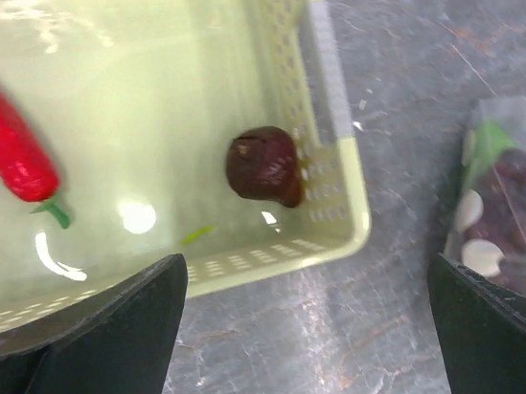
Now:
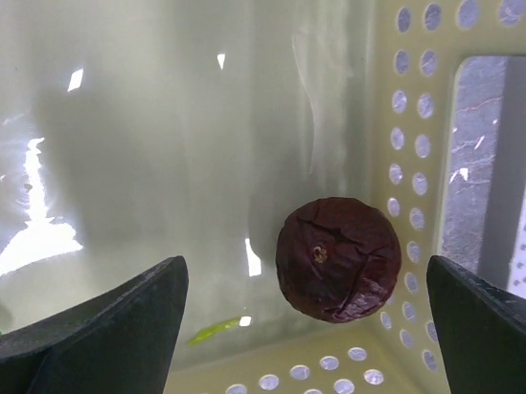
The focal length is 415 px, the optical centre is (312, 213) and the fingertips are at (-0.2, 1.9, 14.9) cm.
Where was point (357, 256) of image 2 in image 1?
[263, 145]
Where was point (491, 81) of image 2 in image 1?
[355, 66]
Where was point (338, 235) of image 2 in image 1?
[251, 138]
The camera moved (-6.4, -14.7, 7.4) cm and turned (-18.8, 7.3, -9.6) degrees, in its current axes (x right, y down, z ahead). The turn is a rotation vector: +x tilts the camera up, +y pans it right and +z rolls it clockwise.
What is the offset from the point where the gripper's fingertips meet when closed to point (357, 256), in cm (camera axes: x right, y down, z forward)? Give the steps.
Match in image 1: (263, 145)
Lens distortion: small
Without the rotation = (263, 145) rotated by (18.8, -7.3, 9.6) degrees = (225, -25)
Parallax in y = -25 - 256 = -281 px
Pixels from centre = -25 - 213 = -238 px
Depth = (focal length · move down - pixels from centre · move ahead) / parallax = (415 · (-14.7) - (-238) · 7.4) / (-281) = (-6100.5 - (-1761.2)) / (-281) = -4339.3 / (-281) = 15.4 cm
Right of the camera = (x - centre x) · depth / focal length = (357 - 312) · 15.4 / 415 = 1.7 cm
Down from the camera = (y - centre y) · depth / focal length = (256 - 213) · 15.4 / 415 = 1.6 cm
Offset = (right, down, depth) - fingertips = (1.7, 1.6, 15.4) - (-0.2, 1.9, 14.9) = (1.9, -0.3, 0.5) cm
Would closing now pinch that exact spot? yes
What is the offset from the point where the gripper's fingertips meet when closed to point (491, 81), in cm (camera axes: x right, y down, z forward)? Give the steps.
Match in image 1: (355, 66)
Lens distortion: small
Without the rotation = (355, 66) rotated by (18.8, -7.3, 9.6) degrees = (346, -104)
Parallax in y = -104 - 81 = -185 px
Pixels from centre = -104 - 213 = -317 px
Depth = (focal length · move down - pixels from centre · move ahead) / parallax = (415 · (-14.7) - (-317) · 7.4) / (-185) = (-6100.5 - (-2345.8)) / (-185) = -3754.7 / (-185) = 20.3 cm
Right of the camera = (x - centre x) · depth / focal length = (491 - 312) · 20.3 / 415 = 8.8 cm
Down from the camera = (y - centre y) · depth / focal length = (81 - 213) · 20.3 / 415 = -6.5 cm
Offset = (right, down, depth) - fingertips = (8.8, -6.5, 20.3) - (-0.2, 1.9, 14.9) = (9.0, -8.4, 5.4) cm
Would closing now pinch that exact spot? no
